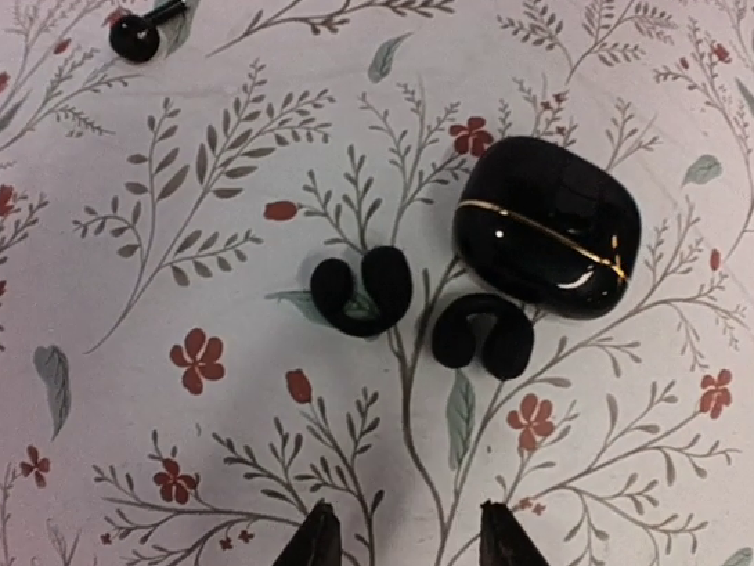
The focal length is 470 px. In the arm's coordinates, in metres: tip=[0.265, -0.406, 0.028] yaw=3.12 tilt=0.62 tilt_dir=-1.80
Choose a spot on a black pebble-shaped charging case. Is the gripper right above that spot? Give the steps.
Black pebble-shaped charging case: at (547, 227)
Where the gripper would land: (396, 489)
Gap right in the image ~ 0.037 m
Gap up in the image ~ 0.069 m
Image right, in the arm's axes = (cos(yaw), sin(yaw)) = (cos(3.12), sin(3.12)) = (-1.000, 0.022)
Image up, in the arm's axes = (-sin(yaw), cos(yaw)) = (-0.022, -1.000)
Move = gap right * image right + gap up * image up = 0.037 * (-1.000, 0.022) + 0.069 * (-0.022, -1.000) = (-0.039, -0.068) m
New position = tip + move = (0.265, -0.406) + (-0.039, -0.068) = (0.226, -0.474) m
Length of the move = sqrt((-0.039)**2 + (-0.068)**2) = 0.078 m
Lined up (within 0.02 m)? 0.078 >= 0.02, so no
